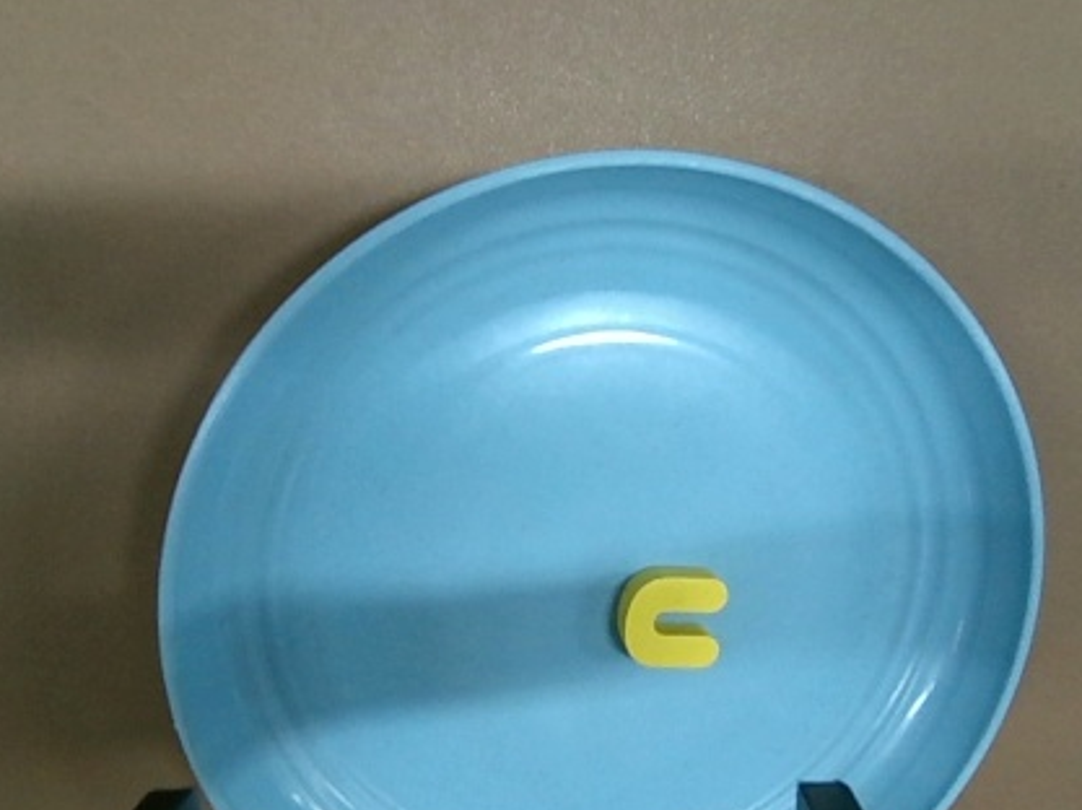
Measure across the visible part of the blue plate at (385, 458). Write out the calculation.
Real size ≈ 19.4 cm
Opposite edges: (159, 575), (1041, 575)
Size in pixels = 1041 - 159 = 882 px
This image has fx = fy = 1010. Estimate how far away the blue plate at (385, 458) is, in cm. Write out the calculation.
Distance from the camera = focal length * real size / size in pixels = 1010 * 19.4 / 882 = 22.2 cm
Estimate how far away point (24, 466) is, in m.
0.212
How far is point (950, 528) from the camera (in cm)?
24.2
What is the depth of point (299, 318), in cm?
19.2
